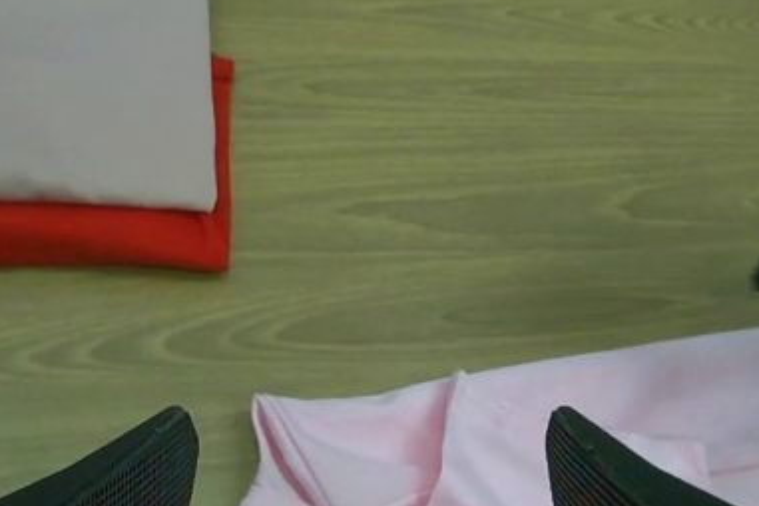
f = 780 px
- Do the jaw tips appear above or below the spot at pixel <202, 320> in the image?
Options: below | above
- below
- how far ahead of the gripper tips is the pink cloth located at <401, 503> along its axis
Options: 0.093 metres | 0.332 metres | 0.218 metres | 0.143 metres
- 0.093 metres
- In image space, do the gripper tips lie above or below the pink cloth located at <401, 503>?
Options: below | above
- above
